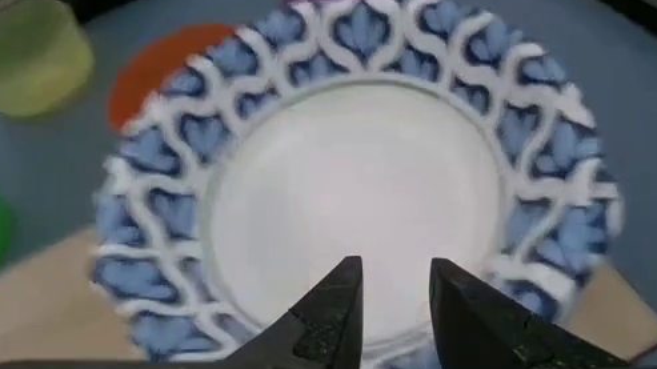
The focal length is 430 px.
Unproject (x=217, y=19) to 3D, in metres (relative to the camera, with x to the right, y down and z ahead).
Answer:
(-0.111, -0.167, 0.449)

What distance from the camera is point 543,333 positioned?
0.06 meters

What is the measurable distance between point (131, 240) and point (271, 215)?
60 mm

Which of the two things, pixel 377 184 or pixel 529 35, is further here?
pixel 529 35

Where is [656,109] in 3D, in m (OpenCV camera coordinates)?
(0.226, -0.052, 0.282)

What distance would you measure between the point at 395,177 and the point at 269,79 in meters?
0.08

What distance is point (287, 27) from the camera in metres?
0.22

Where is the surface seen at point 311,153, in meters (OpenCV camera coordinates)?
(-0.008, -0.015, 0.218)

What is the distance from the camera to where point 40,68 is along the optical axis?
425mm

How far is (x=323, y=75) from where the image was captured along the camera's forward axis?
0.738 ft

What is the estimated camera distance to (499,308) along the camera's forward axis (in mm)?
73

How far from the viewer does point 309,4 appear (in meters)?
0.22

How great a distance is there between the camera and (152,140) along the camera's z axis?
0.20 m

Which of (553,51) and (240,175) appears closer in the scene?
(240,175)

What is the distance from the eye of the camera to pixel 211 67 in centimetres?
21.6

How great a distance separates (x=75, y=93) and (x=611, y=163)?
463 millimetres

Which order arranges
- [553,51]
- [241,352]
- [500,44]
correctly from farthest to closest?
1. [553,51]
2. [500,44]
3. [241,352]

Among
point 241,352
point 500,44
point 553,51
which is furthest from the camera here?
point 553,51

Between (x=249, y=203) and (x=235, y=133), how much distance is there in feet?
0.12

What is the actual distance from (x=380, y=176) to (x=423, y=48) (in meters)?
0.07

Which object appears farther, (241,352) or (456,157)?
(456,157)

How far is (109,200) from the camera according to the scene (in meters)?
0.18

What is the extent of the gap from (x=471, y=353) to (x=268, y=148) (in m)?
0.17
